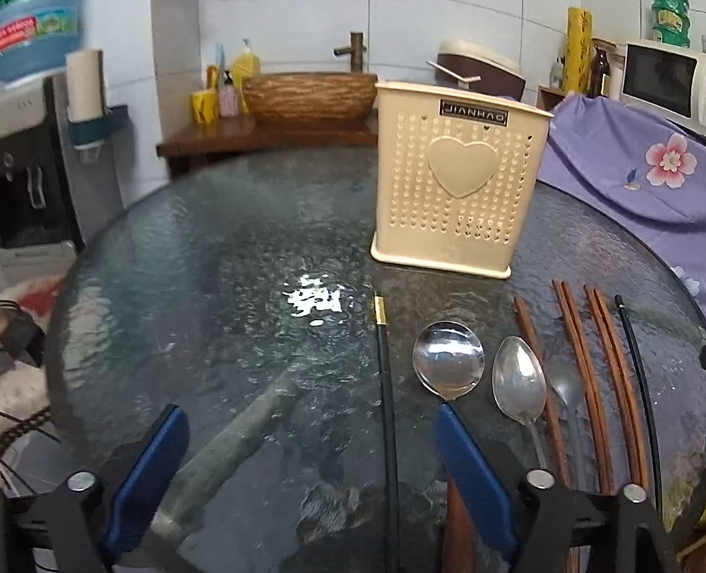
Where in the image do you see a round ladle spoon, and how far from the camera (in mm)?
[448, 359], 213 mm

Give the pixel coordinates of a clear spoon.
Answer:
[568, 383]

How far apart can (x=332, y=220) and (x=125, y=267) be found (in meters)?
0.227

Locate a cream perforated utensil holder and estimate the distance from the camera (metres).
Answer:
(460, 186), 0.282 metres

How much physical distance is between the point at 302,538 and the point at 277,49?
1.352m

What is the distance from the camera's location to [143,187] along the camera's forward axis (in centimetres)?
91.5

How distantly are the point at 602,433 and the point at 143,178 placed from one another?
1.119 m

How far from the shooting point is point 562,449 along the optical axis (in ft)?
0.566

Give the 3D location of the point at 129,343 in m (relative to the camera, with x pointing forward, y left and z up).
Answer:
(0.226, 0.160, -0.040)

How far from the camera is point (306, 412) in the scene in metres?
0.196

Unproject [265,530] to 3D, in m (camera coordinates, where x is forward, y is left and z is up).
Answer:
(0.136, 0.037, -0.110)

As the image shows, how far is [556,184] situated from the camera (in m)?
0.801

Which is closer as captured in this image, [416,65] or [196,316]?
[196,316]

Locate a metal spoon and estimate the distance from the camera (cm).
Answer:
(520,383), 20.1 cm

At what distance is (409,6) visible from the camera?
1.015 meters

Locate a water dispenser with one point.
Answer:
(27, 186)

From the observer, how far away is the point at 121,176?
0.883 m

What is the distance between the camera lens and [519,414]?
0.653 feet

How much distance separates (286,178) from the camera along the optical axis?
53.1 cm

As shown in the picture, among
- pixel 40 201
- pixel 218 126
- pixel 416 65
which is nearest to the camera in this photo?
pixel 40 201

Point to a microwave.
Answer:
(672, 78)

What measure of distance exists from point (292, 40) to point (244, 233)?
41.75 inches

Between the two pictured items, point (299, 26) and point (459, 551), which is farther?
point (299, 26)
